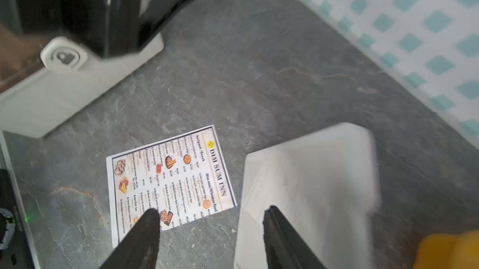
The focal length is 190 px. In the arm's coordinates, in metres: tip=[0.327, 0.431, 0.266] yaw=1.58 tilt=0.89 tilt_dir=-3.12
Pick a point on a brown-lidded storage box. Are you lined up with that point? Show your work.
Brown-lidded storage box: at (27, 80)
Going straight down, the gripper lands at: (214, 212)
Gap right in the picture ~ -0.265 m
Gap up in the picture ~ 0.159 m
Picture right, in the arm's axes = (cos(yaw), sin(yaw)) = (cos(1.58), sin(1.58)) = (-0.009, 1.000)
Picture up, in the arm's axes = (-sin(yaw), cos(yaw)) = (-1.000, -0.009)
Move = gap right * picture right + gap up * picture up = -0.265 * (-0.009, 1.000) + 0.159 * (-1.000, -0.009) = (-0.157, -0.266) m
New position = tip + move = (0.327, 0.431) + (-0.157, -0.266) = (0.170, 0.165) m
Distance to move = sqrt((-0.157)**2 + (-0.266)**2) = 0.309 m
Lined up (within 0.02 m)? 0.309 >= 0.02, so no
